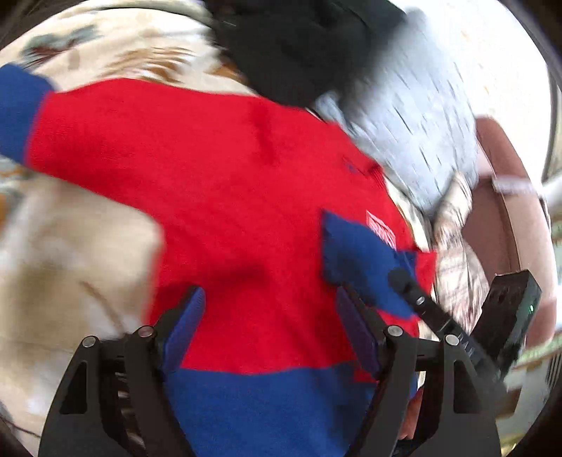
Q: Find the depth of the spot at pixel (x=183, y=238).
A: 124 millimeters.
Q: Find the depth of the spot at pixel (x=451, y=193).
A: 433 millimeters.
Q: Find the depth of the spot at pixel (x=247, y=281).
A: 141 millimeters.
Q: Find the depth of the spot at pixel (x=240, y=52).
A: 194 millimeters.
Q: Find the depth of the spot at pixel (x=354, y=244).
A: 213 millimeters.
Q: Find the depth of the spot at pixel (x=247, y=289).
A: 139 millimeters.
